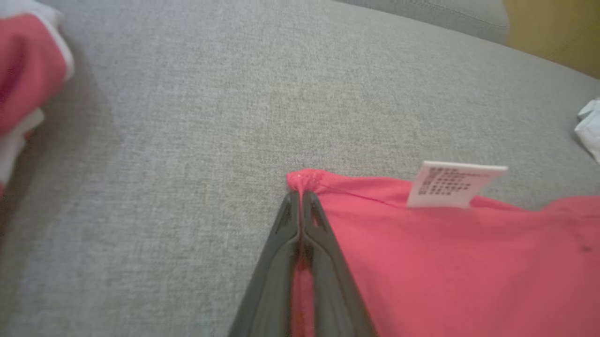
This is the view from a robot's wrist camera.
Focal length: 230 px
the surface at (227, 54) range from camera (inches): 5
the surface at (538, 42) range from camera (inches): 16
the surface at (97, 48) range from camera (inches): 5
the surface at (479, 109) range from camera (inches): 6
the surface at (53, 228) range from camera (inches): 3
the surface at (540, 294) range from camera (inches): 4
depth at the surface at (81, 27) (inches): 5
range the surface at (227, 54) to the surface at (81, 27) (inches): 3
